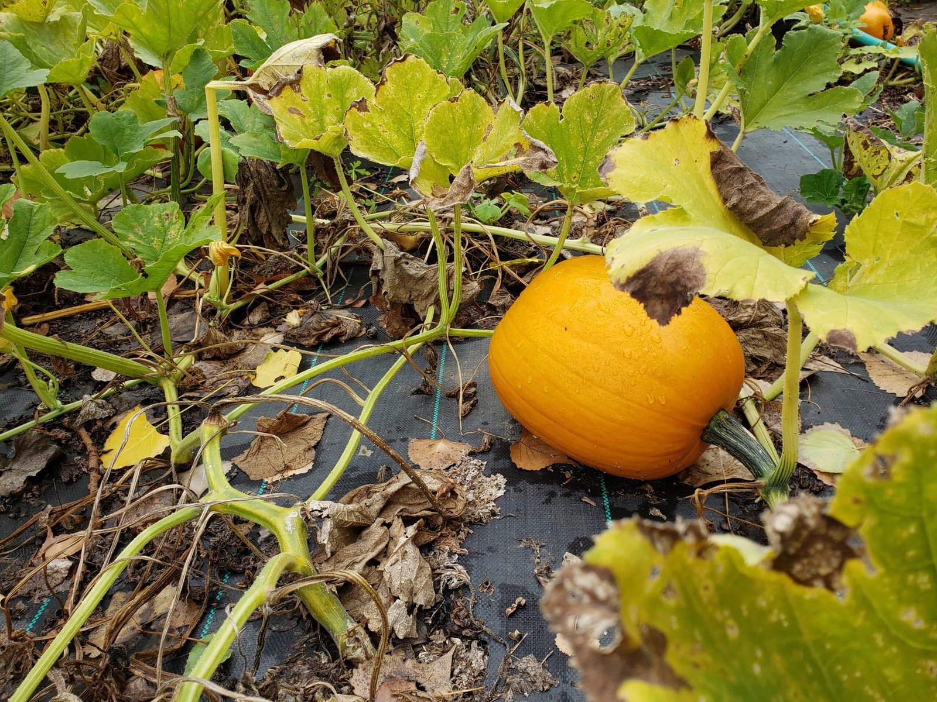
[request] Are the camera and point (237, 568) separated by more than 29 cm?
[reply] Yes
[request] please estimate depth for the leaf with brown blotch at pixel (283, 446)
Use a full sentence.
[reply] The picture puts the leaf with brown blotch at pixel (283, 446) at a depth of 84.2 cm.
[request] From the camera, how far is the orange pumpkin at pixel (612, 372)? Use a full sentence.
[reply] In camera coordinates, the orange pumpkin at pixel (612, 372) has a depth of 70.2 cm.
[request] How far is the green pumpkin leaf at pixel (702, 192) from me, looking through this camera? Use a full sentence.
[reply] The green pumpkin leaf at pixel (702, 192) has a depth from the camera of 60.8 cm.
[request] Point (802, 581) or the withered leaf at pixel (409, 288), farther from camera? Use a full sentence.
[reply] In this photo, of point (802, 581) and the withered leaf at pixel (409, 288), the more distant one is the withered leaf at pixel (409, 288).
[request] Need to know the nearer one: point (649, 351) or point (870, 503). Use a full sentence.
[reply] Between point (649, 351) and point (870, 503), the one that comes first in depth is point (870, 503).
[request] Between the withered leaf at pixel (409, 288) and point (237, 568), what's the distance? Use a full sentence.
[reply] distance from the withered leaf at pixel (409, 288) to point (237, 568) is roughly 36.3 cm
